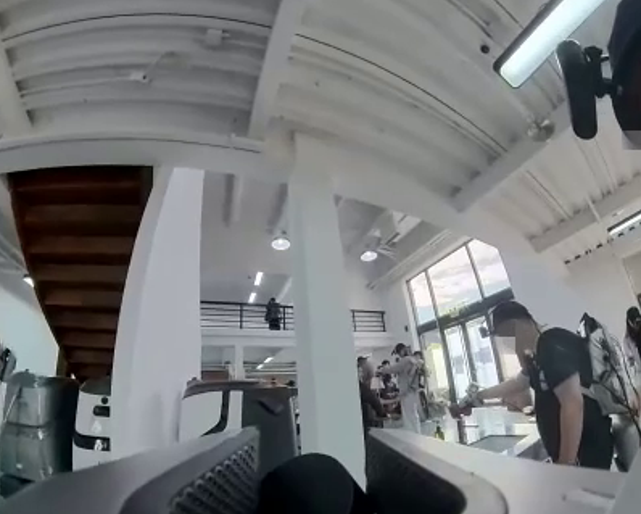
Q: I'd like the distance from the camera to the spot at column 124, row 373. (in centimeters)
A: Approximately 78.5 cm
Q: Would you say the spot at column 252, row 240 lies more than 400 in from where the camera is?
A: No
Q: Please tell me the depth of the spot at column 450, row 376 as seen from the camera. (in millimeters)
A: Approximately 6242 mm
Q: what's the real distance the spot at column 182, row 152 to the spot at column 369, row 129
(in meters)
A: Approximately 1.230 m
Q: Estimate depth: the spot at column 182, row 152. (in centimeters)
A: Approximately 137.2 cm
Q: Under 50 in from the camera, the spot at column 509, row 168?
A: No
